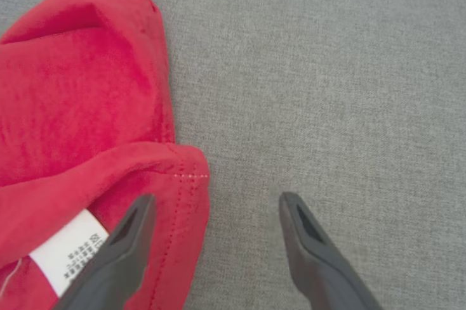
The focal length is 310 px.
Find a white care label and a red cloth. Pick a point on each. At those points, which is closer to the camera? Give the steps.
White care label: pixel (63, 255), depth ≈ 11.3 cm
Red cloth: pixel (12, 136), depth ≈ 13.4 cm
Comparison: 11.3 < 13.4
Closer to the camera: white care label
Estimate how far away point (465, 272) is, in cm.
14.2
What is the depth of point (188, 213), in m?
0.12
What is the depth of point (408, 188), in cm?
15.3
